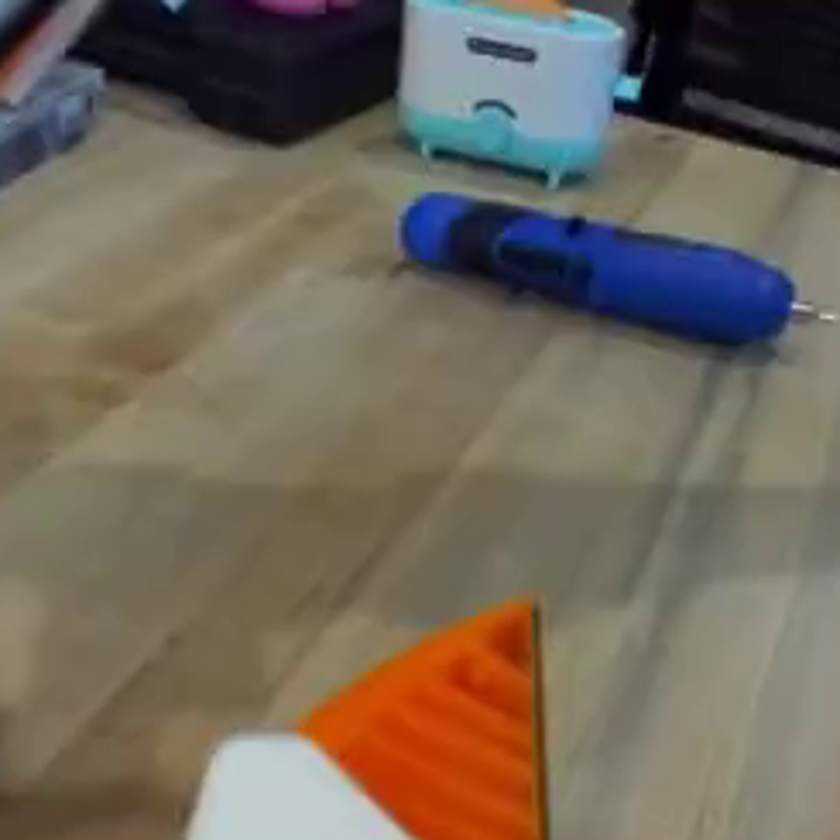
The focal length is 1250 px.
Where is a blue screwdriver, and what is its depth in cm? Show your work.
Pixel: (594, 265)
Edges: (400, 228), (798, 314)
Span in pixels = √((798 - 400)² + (314 - 228)²) = 407 px
Physical span ≈ 21.0 cm
Depth = focal length · physical span / span in pixels = 1250 · 21.0 / 407 = 64.5 cm
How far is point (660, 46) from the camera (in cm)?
176.9
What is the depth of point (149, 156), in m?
0.73
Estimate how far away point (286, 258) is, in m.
0.65
